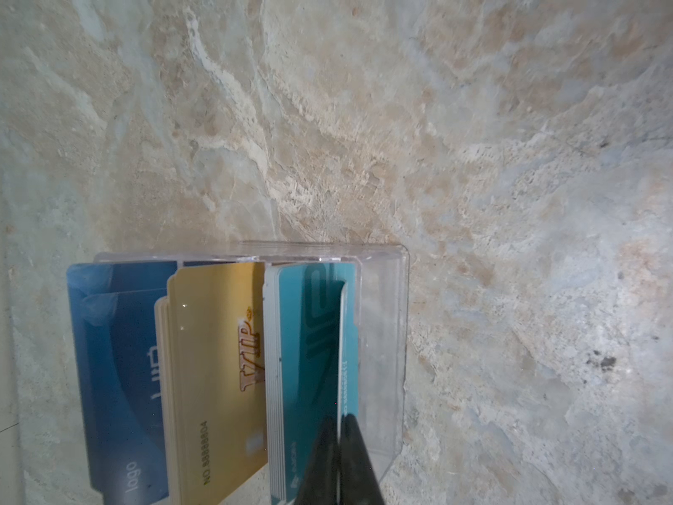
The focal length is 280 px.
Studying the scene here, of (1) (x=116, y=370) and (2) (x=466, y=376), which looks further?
(2) (x=466, y=376)

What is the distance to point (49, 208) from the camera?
0.20 metres

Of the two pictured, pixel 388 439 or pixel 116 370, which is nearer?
pixel 116 370

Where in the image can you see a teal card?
[343, 341]

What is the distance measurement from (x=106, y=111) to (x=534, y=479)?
31.0cm

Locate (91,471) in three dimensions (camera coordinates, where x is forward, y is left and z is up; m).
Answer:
(0.106, 0.097, -0.081)

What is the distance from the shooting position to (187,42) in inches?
6.44

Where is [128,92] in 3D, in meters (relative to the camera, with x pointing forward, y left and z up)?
(0.176, 0.125, 0.090)

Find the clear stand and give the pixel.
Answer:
(384, 349)

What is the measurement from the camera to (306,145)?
0.497ft

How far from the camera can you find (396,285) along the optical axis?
0.468ft

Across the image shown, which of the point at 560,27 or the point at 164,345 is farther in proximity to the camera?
the point at 560,27

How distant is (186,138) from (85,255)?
0.11 m

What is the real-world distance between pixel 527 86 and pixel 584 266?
0.08m

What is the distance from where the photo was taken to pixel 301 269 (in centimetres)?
10.5

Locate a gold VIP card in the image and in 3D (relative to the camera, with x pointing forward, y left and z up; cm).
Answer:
[214, 349], at (10.6, 4.6, -3.5)

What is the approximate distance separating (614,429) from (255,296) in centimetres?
17.2

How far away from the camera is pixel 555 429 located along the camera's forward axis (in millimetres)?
131

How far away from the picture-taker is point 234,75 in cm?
15.8

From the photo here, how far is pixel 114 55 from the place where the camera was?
17.6 cm
